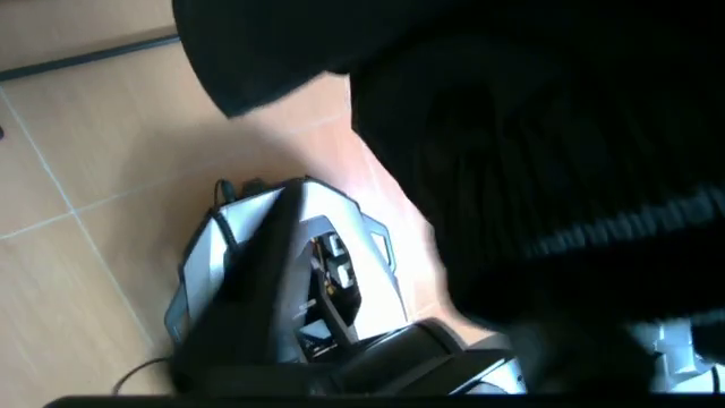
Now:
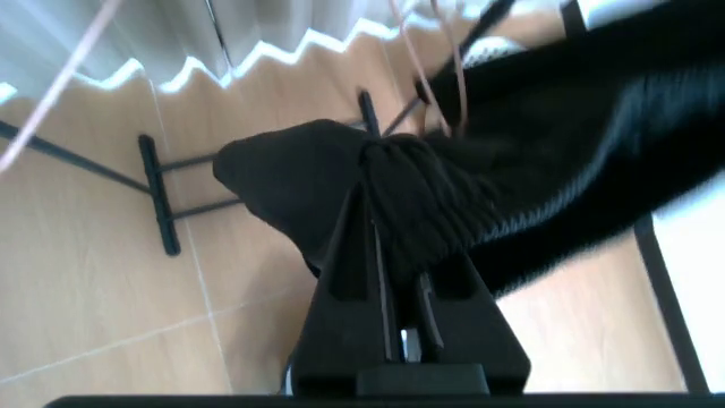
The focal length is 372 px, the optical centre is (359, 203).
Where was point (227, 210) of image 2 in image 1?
[60, 75]
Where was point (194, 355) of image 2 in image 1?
[61, 261]
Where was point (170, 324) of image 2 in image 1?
[14, 229]
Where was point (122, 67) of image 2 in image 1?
out of view
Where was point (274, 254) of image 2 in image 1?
[149, 132]
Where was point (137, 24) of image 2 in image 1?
out of view
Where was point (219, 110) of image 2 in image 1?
out of view
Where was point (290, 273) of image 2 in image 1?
[174, 155]
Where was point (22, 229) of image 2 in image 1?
out of view
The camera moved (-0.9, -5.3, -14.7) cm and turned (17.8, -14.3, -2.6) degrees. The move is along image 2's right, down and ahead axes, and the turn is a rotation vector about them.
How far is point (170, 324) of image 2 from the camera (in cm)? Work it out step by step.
In image 1: (14, 229)
Lens distortion: small
With the camera's turn undone = (14, 229) rotated by (-17.8, 14.3, 2.6) degrees = (140, 324)
Disparity in x = 140 - 170 = -30 px
Pixels from centre = 140 - 359 = -219 px
Depth = (focal length * move right - pixels from centre * move ahead) / disparity = (372 * (-0.9) - (-219) * (-14.7)) / (-30) = (-334.8 - 3219.3) / (-30) = -3554.1 / (-30) = 118.5 cm
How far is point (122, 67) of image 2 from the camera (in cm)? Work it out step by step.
In image 1: out of view, so can't triangulate
Estimated depth ~ 116.3 cm
